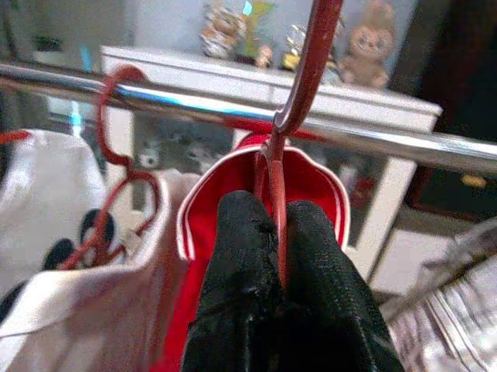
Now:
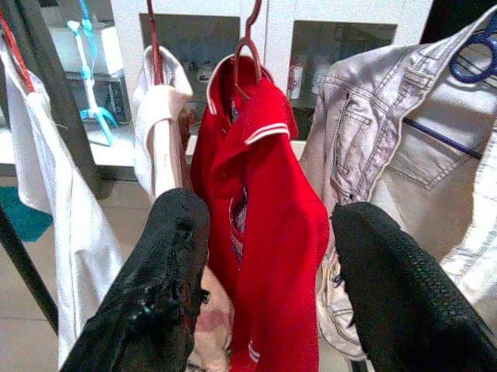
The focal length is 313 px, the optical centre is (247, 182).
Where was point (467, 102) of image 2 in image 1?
out of view
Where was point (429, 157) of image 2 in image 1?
out of view
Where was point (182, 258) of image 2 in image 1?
on the gripper
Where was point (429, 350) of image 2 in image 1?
on the gripper
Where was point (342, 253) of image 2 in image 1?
on the gripper
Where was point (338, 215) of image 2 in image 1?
on the gripper
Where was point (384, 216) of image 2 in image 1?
on the gripper
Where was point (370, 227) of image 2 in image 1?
on the gripper
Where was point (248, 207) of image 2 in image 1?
out of view
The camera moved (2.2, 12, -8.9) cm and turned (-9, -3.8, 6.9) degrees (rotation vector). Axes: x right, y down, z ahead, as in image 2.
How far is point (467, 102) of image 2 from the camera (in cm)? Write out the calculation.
Match in image 1: out of view, so can't triangulate
Depth ≈ 28.7 cm
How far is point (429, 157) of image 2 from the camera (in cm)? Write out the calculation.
Match in image 1: out of view, so can't triangulate
Depth ≈ 32.8 cm
